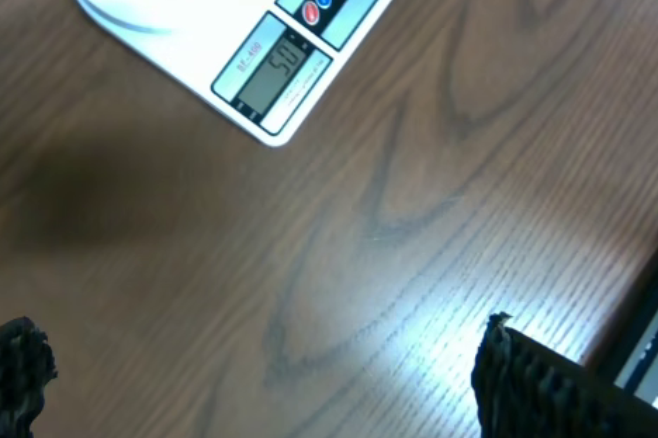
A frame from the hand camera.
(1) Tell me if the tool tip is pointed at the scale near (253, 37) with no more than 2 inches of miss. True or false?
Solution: true
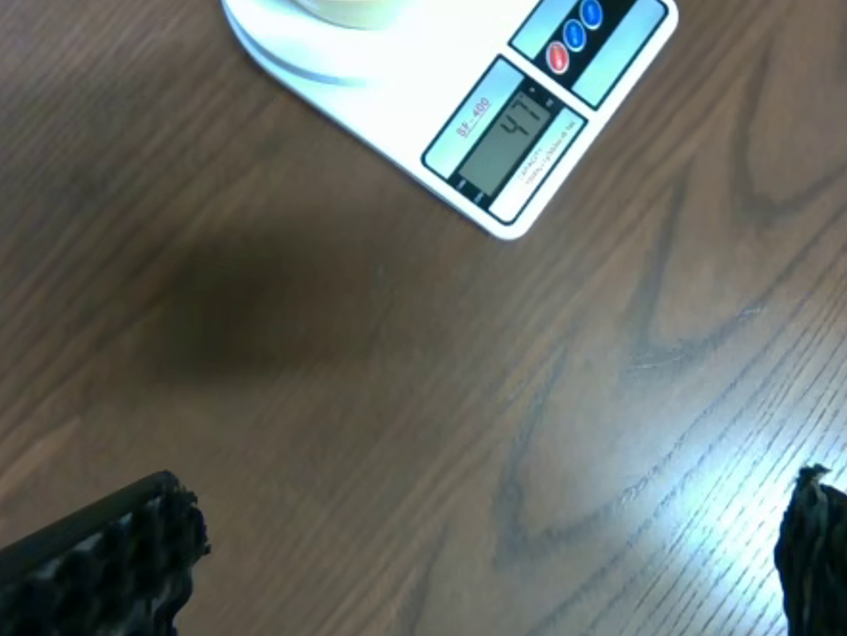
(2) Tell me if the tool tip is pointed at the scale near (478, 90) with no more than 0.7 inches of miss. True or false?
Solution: false
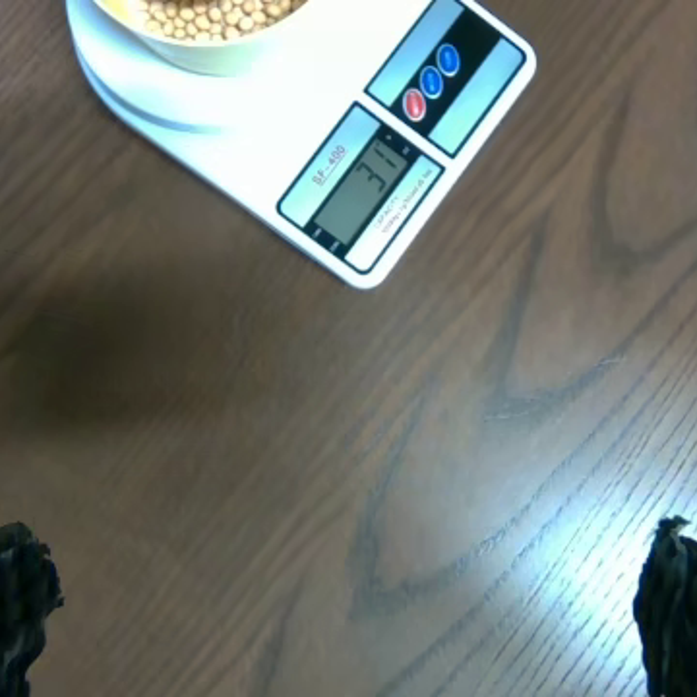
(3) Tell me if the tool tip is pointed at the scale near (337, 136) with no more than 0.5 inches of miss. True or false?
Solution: false
